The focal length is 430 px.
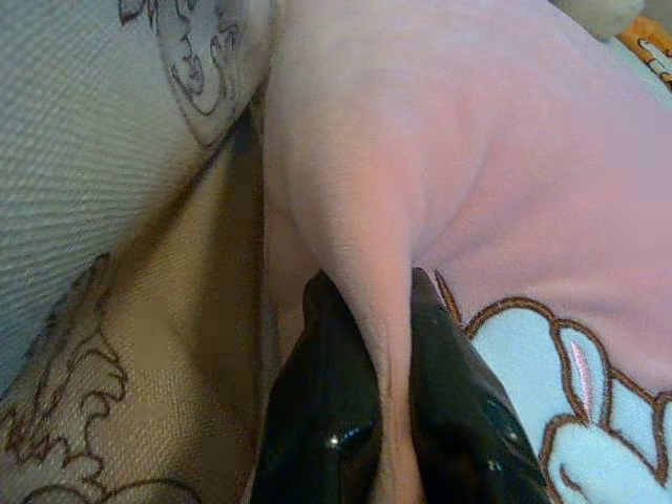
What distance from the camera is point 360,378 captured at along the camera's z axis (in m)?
0.06

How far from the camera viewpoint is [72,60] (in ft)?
0.25

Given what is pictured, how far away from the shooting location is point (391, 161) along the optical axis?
8.0 cm

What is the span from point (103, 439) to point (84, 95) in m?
0.07

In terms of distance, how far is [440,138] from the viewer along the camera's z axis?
98 mm

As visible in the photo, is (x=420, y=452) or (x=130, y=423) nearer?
(x=420, y=452)

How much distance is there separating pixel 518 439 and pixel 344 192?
4.5 centimetres

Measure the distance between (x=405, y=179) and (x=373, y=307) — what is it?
30 millimetres

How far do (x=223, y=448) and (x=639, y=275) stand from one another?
0.406 ft

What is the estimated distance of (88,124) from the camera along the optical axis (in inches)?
3.23

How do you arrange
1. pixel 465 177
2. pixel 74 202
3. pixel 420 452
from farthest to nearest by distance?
pixel 465 177 → pixel 74 202 → pixel 420 452

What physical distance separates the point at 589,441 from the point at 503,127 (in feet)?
0.26

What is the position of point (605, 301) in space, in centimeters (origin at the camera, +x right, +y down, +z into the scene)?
(7.2, 1.3, 11.6)

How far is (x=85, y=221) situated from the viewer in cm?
8.9

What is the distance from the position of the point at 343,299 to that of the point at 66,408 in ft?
0.25

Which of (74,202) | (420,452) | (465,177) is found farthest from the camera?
(465,177)

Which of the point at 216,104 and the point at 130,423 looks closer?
the point at 130,423

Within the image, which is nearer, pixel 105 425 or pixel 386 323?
pixel 386 323

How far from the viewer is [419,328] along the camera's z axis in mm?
67

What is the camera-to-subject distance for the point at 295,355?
0.07 m

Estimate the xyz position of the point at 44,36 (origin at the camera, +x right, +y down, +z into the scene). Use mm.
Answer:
(-49, -36, 71)

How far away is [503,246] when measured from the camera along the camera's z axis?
0.11 metres

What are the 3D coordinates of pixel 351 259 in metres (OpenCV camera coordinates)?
(0.002, 0.001, 0.068)
